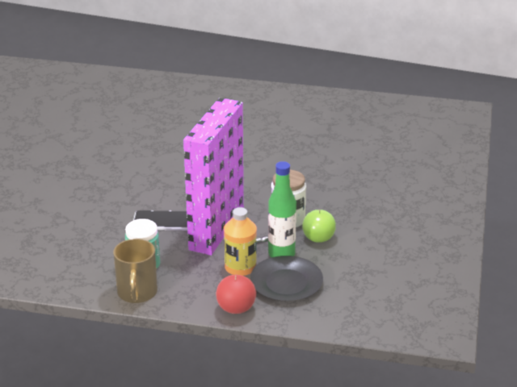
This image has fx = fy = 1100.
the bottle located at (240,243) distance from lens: 7.6 feet
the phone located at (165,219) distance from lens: 8.3 feet
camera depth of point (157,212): 8.4 feet
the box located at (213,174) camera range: 7.7 feet
